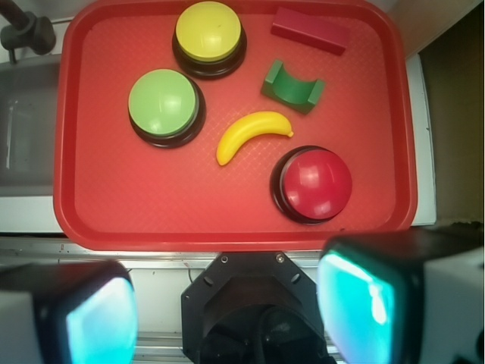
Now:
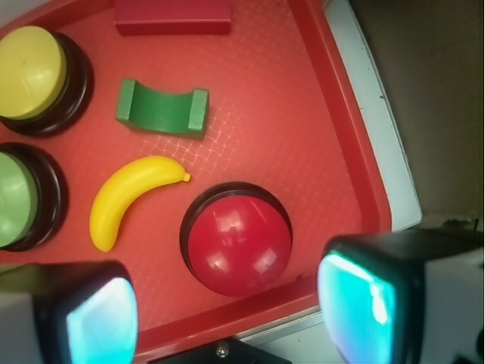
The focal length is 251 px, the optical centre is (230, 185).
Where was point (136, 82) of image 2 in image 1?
[282, 63]
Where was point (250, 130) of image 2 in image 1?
[337, 119]
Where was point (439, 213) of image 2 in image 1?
[448, 218]
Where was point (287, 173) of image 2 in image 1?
[354, 155]
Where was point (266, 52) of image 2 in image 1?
[360, 75]
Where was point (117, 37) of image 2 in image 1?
[267, 33]
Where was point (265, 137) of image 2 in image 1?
[346, 127]
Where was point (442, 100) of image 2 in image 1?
[467, 136]
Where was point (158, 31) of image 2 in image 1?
[296, 39]
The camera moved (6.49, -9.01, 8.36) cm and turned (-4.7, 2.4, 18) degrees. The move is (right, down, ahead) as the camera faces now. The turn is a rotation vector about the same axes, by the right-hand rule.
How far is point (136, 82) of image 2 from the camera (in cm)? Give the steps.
Same point in image 1: (282, 63)
Lens distortion: small
With the camera's turn undone = (282, 63) rotated by (4.7, -2.4, -18) degrees = (228, 28)
Disparity in x = 228 − 136 = 92 px
Pixels from centre = 228 − 230 = -2 px
Depth = (focal length × move right − pixels from centre × move ahead) / disparity = (251 × 6.49 − (-2) × 8.36) / 92 = (1628.99 − (-16.72)) / 92 = 1645.71 / 92 = 17.9 cm
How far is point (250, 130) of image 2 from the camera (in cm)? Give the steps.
Same point in image 1: (337, 119)
Lens distortion: small
With the camera's turn undone = (337, 119) rotated by (4.7, -2.4, -18) degrees = (299, 69)
Disparity in y = 69 − 130 = -61 px
Pixels from centre = 69 − 185 = -116 px
Depth = (focal length × move down − pixels from centre × move ahead) / disparity = (251 × (-9.01) − (-116) × 8.36) / (-61) = (-2261.51 − (-969.76)) / (-61) = -1291.75 / (-61) = 21.2 cm
